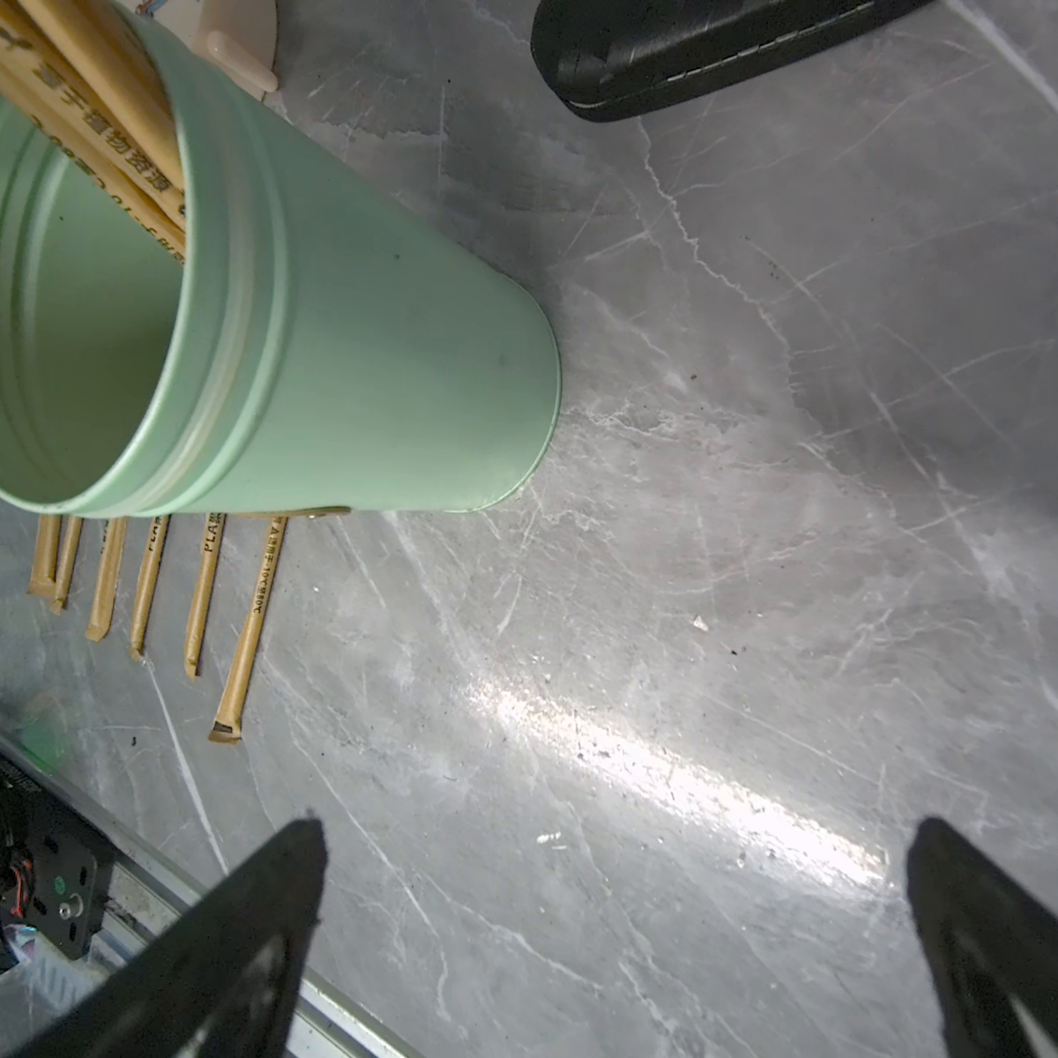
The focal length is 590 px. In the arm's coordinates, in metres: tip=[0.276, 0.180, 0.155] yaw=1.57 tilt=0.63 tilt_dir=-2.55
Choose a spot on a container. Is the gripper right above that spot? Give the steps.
Container: at (333, 365)
Going straight down, the gripper lands at: (741, 674)
Offset right in the image: about -0.077 m
Offset up in the image: about 0.086 m
Image right, in the arm's axes = (cos(yaw), sin(yaw)) = (cos(1.57), sin(1.57)) = (0.001, 1.000)
Image up, in the arm's axes = (-sin(yaw), cos(yaw)) = (-1.000, 0.001)
Move = offset right * image right + offset up * image up = -0.077 * (0.001, 1.000) + 0.086 * (-1.000, 0.001) = (-0.086, -0.077) m
Goal = tip + move = (0.276, 0.180) + (-0.086, -0.077) = (0.190, 0.103) m
Length of the move = sqrt((-0.086)^2 + (-0.077)^2) = 0.115 m
Lined up (within 0.02 m)? 0.115 >= 0.02, so no
